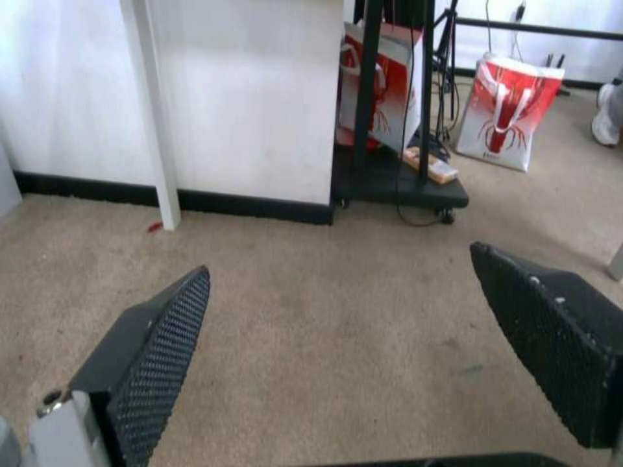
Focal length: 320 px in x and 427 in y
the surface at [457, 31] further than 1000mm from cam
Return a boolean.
true
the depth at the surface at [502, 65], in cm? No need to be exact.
I'd estimate 124cm.
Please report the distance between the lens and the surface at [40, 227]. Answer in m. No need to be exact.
0.80m or so.
